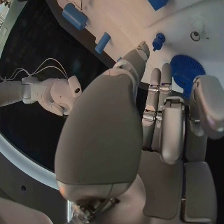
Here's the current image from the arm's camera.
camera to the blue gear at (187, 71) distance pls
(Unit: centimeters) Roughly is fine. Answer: 10
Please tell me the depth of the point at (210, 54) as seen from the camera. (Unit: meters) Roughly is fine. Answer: 0.06
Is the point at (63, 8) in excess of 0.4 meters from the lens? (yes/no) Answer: no
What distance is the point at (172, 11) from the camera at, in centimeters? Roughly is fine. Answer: 5
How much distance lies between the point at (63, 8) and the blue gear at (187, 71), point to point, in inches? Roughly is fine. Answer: 14
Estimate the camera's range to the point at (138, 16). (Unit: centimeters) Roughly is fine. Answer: 9
